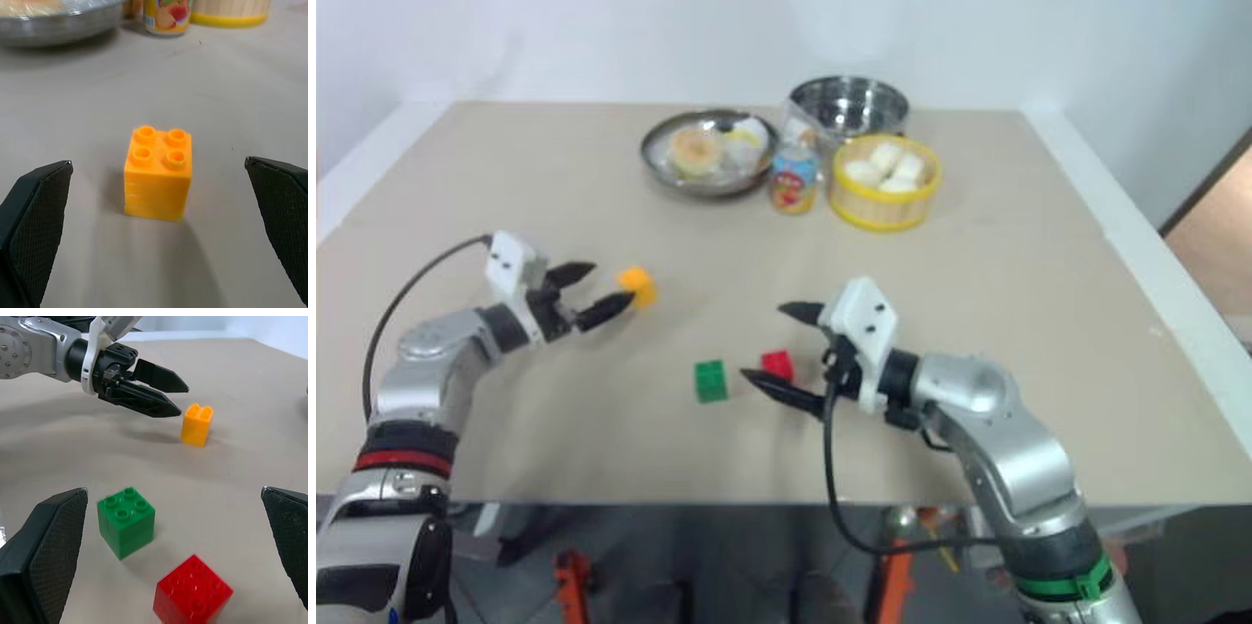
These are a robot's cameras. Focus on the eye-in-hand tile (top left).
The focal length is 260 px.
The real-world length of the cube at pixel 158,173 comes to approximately 1.8 inches.
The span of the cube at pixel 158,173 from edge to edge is 1.2 inches.
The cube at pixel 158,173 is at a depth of 4.5 inches.
